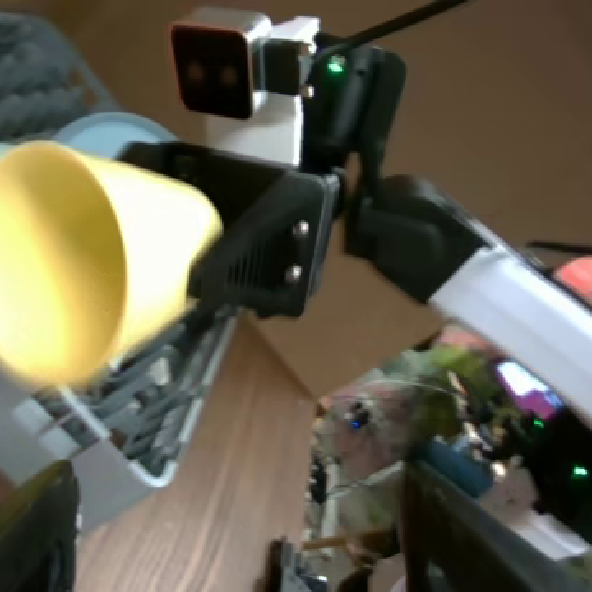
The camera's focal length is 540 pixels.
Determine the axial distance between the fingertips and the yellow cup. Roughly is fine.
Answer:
106 mm along the approach axis.
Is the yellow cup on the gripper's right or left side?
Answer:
Left, that's it.
